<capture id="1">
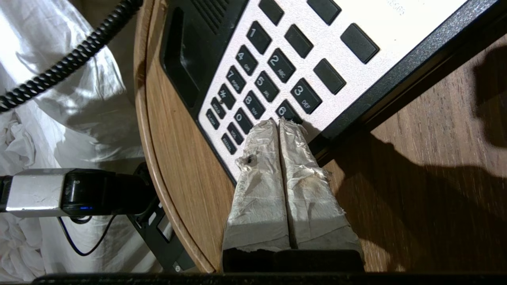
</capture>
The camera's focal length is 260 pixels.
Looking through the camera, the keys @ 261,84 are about 13.5 centimeters away.
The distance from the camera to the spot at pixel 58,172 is 46.1 centimeters.
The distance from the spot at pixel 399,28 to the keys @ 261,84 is 6.9 centimeters.
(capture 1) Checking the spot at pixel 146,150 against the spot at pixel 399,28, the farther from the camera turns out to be the spot at pixel 146,150.
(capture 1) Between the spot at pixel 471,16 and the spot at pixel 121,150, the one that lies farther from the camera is the spot at pixel 121,150.
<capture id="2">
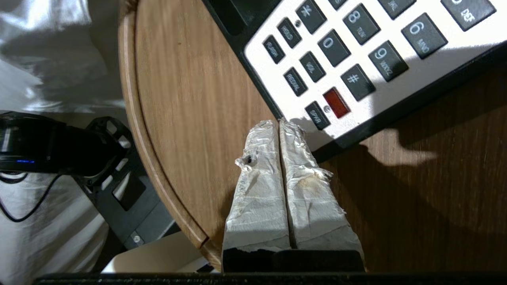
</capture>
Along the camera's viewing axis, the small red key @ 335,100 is 12.6 centimeters out.
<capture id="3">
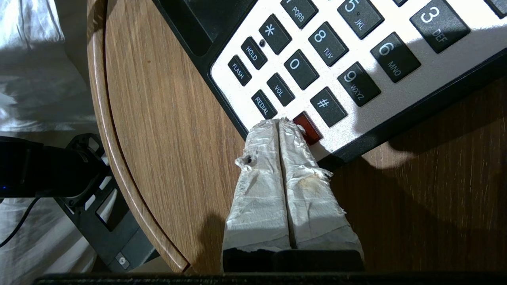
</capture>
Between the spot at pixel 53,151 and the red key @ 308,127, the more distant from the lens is the spot at pixel 53,151.
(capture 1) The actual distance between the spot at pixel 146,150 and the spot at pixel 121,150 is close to 32.0 centimeters.
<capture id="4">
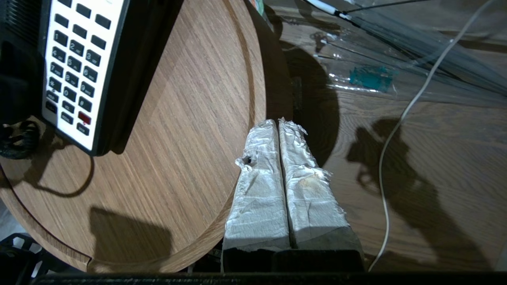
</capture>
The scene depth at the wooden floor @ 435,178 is 71.5 centimeters.
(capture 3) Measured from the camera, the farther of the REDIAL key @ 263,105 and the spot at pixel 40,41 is the spot at pixel 40,41.
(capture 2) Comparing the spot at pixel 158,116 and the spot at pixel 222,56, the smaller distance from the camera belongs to the spot at pixel 222,56.
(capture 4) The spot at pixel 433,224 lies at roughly 74.4 centimeters from the camera.
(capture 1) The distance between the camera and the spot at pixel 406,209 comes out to 14.0 centimeters.
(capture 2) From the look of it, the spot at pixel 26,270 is 76.2 centimeters from the camera.
